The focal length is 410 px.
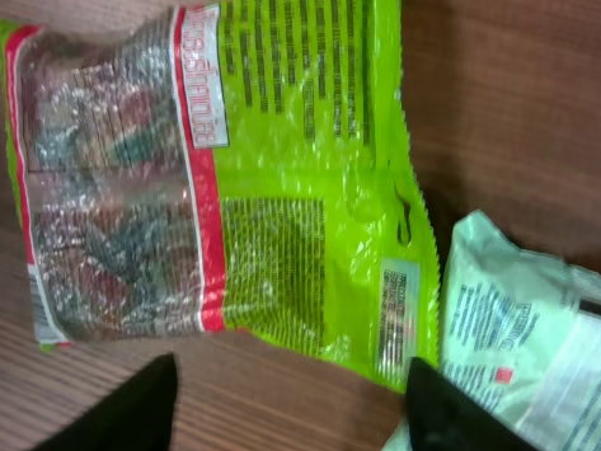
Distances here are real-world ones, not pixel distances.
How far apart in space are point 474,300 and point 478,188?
4.4cm

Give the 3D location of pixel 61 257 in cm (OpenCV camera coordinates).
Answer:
(-9.2, 1.2, 15.6)

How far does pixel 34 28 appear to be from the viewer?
15.4 centimetres

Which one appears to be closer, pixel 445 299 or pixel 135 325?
pixel 445 299

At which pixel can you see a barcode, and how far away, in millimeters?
(399, 309), 142 millimeters

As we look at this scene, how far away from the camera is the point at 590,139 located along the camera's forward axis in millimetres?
141

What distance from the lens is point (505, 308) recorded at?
0.127m

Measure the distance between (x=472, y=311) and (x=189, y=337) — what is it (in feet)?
0.391

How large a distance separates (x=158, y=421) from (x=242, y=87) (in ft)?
0.328

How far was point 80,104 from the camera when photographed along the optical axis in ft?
0.465

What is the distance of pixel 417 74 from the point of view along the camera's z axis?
147mm

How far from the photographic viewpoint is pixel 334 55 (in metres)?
0.131

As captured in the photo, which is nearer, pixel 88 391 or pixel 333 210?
pixel 333 210

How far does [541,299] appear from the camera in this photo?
0.124 metres

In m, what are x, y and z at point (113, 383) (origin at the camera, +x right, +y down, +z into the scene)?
(-0.090, 0.076, 0.196)

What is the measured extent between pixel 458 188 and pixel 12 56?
0.170 m

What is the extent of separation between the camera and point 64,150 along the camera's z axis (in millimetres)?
147

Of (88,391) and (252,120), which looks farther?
(88,391)
